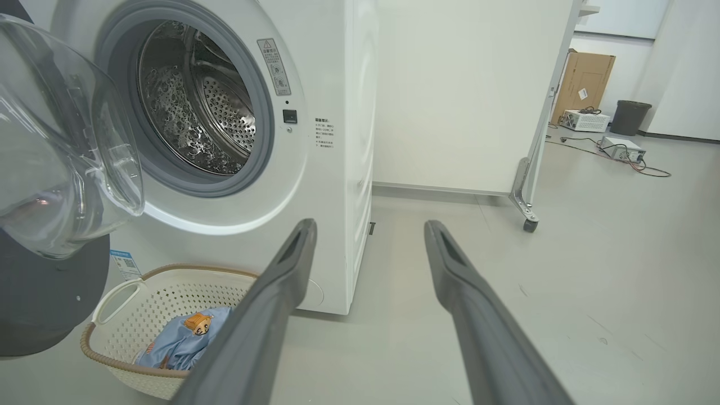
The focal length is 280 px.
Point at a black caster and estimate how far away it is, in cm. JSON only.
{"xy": [531, 225], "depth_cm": 97.1}
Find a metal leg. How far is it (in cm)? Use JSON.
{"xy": [523, 167], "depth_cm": 102.7}
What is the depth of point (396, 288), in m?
0.741
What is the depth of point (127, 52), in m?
0.453
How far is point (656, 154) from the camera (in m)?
1.811
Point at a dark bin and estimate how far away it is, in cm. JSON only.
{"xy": [631, 111], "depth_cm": 219.1}
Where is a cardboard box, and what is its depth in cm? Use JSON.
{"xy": [588, 66], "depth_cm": 231.7}
